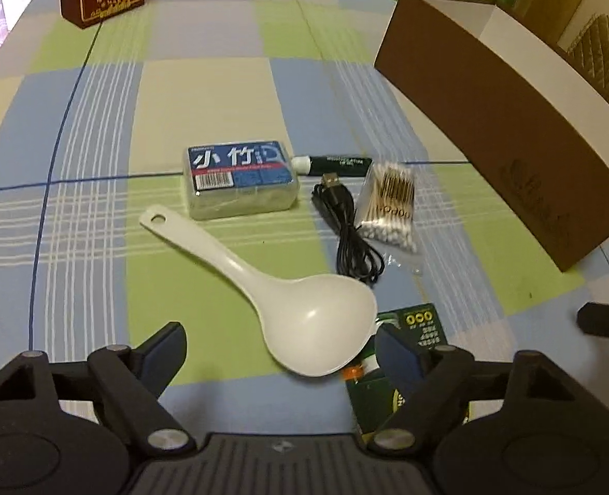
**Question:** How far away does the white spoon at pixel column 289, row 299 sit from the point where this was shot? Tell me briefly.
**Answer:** About 0.245 m.

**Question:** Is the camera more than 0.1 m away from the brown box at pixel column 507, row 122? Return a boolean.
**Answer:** true

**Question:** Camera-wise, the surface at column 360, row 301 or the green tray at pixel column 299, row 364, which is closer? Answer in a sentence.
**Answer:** I can't tell, because I don't see any green tray.

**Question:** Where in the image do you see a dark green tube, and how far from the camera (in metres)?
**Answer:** column 336, row 164, 0.336 m

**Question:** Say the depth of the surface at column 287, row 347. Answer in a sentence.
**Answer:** It's 0.231 m away.

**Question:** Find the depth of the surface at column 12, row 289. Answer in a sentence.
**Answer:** I'd estimate 0.217 m.

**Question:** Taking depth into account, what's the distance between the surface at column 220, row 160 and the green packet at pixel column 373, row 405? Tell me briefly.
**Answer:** ~0.206 m

